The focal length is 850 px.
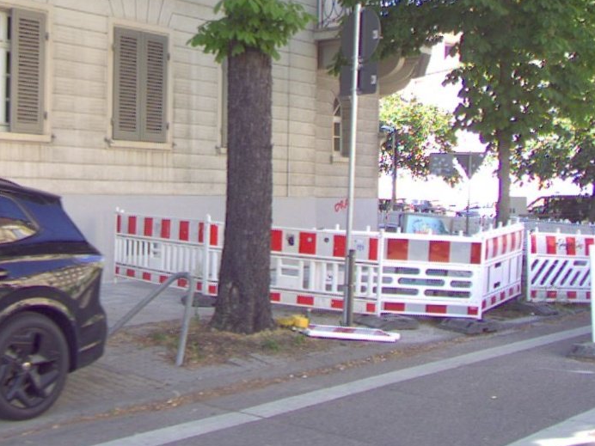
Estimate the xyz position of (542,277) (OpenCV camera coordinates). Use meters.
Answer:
(3.86, 0.85, 15.43)

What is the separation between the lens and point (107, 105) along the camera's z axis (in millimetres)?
12557

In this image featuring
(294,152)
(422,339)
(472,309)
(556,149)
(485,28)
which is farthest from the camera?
(556,149)

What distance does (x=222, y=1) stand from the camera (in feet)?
27.5

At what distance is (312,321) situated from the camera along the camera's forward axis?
9.48 meters

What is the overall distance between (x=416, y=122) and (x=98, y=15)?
32763 mm

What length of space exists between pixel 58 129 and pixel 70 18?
158cm

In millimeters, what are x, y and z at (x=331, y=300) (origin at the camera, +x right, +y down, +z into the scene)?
(356, 874, 10503)

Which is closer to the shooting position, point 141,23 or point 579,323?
point 579,323

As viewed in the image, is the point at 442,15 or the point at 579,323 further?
the point at 442,15

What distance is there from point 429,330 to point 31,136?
5635 millimetres

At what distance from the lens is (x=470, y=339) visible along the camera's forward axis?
10206mm

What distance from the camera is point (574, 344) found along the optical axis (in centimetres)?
990

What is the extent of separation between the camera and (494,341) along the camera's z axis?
10.1 meters

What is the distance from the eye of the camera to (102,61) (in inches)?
490

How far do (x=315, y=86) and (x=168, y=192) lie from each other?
4.56 metres

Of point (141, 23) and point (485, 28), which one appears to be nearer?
point (141, 23)

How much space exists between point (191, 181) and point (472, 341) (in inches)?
227

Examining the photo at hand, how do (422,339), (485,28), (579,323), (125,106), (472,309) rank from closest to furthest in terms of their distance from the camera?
(422,339), (472,309), (579,323), (125,106), (485,28)

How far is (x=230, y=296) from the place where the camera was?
881cm

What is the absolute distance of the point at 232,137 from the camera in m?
8.80

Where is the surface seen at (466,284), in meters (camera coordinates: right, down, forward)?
(2.61, 0.94, 15.04)

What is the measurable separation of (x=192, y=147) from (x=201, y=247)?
368 cm
